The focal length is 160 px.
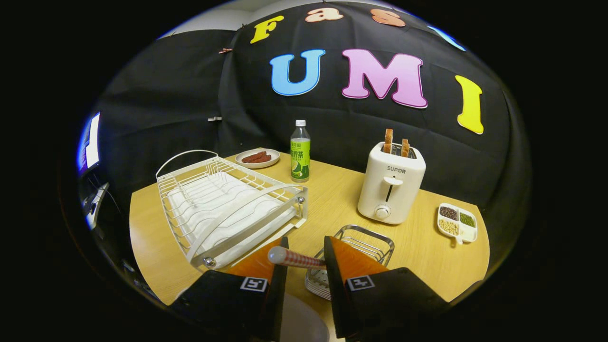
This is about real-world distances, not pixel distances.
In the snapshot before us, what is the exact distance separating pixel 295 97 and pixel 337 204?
0.58 metres

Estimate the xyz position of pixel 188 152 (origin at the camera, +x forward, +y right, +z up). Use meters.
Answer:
(0.740, -0.743, 0.175)

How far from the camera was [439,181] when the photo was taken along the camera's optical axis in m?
0.48

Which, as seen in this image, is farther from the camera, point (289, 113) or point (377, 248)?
point (289, 113)

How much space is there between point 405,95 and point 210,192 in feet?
2.51

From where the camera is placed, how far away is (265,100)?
0.71 metres

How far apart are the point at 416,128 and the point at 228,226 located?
2.258 ft

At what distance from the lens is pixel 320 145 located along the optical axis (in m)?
0.68

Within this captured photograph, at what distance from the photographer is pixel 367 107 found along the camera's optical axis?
51.6 cm

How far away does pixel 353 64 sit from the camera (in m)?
0.45

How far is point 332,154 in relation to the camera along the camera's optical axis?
674 mm

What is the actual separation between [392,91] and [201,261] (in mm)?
733

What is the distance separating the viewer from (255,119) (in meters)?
0.80

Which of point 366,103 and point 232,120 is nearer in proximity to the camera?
point 366,103

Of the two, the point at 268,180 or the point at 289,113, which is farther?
the point at 289,113

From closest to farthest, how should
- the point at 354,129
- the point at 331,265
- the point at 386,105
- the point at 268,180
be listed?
the point at 331,265
the point at 268,180
the point at 386,105
the point at 354,129

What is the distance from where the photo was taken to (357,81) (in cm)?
48.0

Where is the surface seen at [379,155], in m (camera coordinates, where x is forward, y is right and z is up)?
(0.276, 0.137, 0.048)

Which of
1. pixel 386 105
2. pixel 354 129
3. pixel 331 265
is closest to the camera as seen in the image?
pixel 331 265

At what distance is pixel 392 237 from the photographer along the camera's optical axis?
26.6 cm

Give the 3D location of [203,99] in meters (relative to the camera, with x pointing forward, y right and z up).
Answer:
(0.694, -0.670, 0.568)

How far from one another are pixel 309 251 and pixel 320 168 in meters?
0.40

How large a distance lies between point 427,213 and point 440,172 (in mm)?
297
